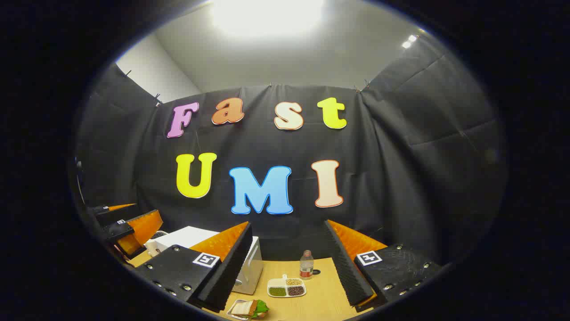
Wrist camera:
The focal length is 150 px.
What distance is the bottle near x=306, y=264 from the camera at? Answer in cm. 43 centimeters
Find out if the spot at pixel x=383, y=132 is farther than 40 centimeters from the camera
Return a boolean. True
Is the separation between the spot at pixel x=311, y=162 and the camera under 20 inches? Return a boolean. False
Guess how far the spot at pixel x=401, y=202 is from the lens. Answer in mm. 535 millimeters
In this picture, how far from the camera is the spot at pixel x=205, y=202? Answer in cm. 70 centimeters
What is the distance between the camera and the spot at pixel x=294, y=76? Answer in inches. 75 inches
